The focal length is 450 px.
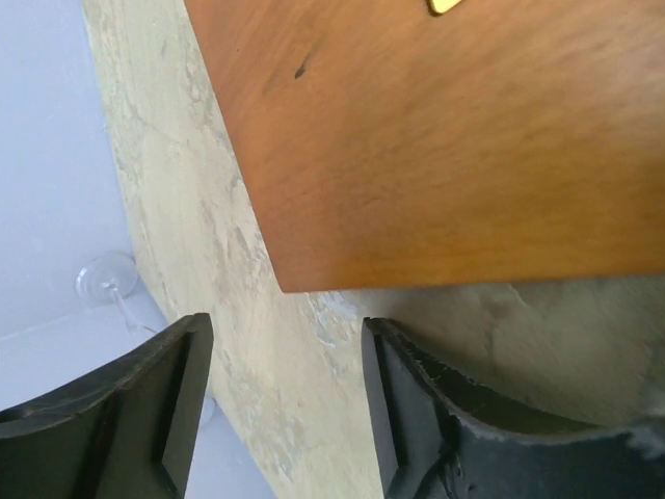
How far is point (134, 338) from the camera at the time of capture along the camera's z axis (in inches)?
18.66

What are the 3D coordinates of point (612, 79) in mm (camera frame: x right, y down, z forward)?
(36, -22, 59)

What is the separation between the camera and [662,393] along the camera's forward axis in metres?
0.087

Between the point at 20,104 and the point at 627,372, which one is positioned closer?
the point at 627,372

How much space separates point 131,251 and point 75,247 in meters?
0.058

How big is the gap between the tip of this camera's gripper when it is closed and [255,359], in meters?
0.129

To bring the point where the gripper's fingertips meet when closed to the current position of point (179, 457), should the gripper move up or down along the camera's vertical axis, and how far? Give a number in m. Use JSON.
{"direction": "down", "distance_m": 0.026}

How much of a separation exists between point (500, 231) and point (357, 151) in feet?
0.123

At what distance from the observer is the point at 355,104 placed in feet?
0.318

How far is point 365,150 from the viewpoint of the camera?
3.91 inches

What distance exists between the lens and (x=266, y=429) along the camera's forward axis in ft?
0.957

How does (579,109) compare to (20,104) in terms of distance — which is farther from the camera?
(20,104)

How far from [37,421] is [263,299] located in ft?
0.543

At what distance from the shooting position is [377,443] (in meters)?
0.127

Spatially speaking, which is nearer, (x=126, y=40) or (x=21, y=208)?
(x=126, y=40)

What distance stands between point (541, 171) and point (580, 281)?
0.034 meters

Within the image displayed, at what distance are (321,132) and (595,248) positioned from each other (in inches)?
2.60

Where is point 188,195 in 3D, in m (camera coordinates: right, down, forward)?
(-0.089, -0.033, 0.272)

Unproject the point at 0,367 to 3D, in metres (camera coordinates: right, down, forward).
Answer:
(-0.334, 0.119, 0.429)

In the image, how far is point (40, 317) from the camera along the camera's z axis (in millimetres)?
472

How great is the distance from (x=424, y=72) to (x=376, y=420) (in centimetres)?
9.2

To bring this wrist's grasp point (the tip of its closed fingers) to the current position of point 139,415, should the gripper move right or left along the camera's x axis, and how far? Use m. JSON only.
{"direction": "left", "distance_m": 0.021}

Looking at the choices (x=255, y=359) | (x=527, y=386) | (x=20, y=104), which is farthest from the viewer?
(x=20, y=104)

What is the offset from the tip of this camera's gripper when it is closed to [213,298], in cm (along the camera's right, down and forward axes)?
(-6.5, 0.8, 15.0)

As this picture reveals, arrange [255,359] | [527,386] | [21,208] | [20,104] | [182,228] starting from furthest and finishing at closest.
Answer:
[21,208] > [20,104] > [182,228] > [255,359] > [527,386]

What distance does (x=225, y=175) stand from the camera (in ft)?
0.711

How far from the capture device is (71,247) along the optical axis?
0.453 m
